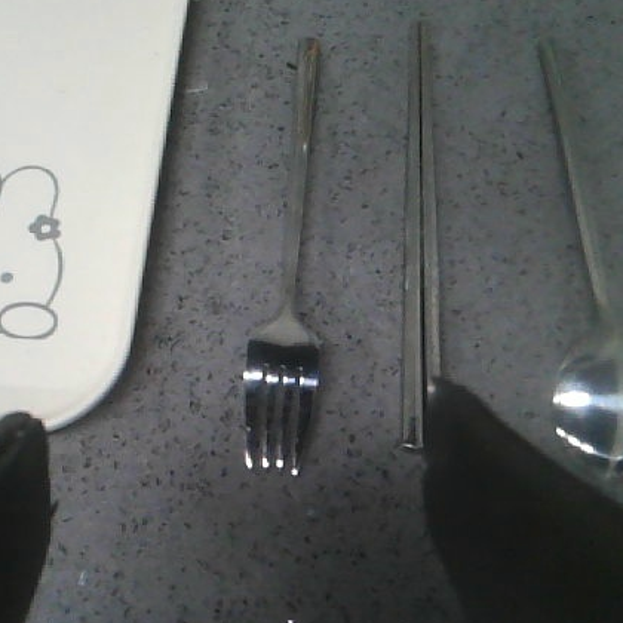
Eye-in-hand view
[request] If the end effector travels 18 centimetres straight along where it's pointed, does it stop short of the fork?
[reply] Nope
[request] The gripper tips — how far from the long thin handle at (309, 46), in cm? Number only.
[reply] 23.7
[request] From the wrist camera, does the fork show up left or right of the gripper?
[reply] right
